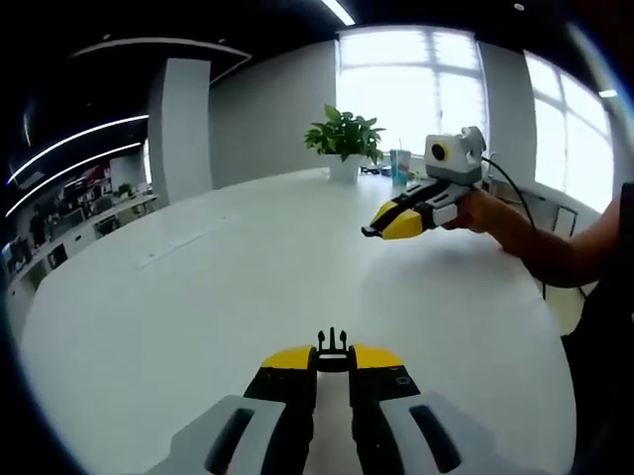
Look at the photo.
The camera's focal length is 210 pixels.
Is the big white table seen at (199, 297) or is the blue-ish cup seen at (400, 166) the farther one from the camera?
the blue-ish cup
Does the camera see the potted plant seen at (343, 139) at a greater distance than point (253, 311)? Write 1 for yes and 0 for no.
1
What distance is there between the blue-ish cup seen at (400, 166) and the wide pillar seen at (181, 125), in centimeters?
256.3 cm
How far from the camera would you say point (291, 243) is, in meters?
0.322 m
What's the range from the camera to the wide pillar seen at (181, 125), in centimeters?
174.5 cm
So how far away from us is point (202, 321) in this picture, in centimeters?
16.8 cm
